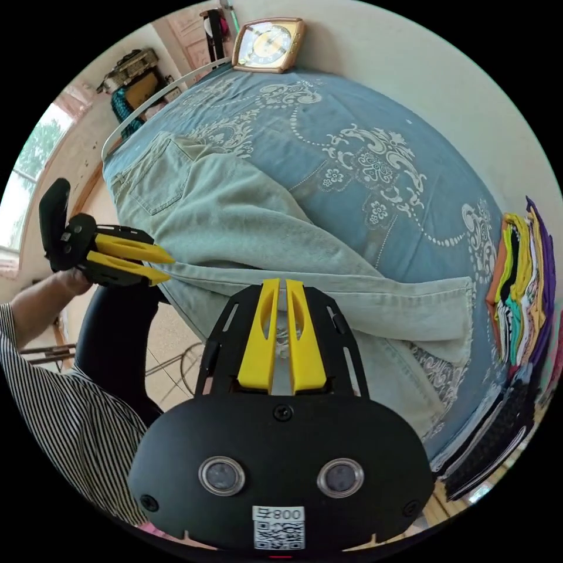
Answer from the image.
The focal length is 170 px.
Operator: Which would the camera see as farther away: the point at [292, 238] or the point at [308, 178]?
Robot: The point at [308, 178].
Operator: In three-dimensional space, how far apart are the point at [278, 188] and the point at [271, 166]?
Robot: 11.2 cm.
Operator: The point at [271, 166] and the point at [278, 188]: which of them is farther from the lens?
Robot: The point at [271, 166].
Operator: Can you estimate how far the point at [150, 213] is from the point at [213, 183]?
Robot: 18.3 cm.
